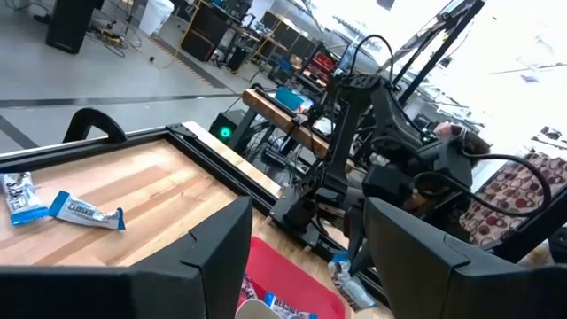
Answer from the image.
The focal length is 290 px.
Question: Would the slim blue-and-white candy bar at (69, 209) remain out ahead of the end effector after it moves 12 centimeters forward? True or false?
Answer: True.

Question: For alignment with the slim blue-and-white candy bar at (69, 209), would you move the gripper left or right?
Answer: Left.

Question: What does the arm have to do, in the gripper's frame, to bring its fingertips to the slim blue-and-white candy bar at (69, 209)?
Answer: 28.9 centimeters left, 12.7 centimeters down and 22.6 centimeters forward.

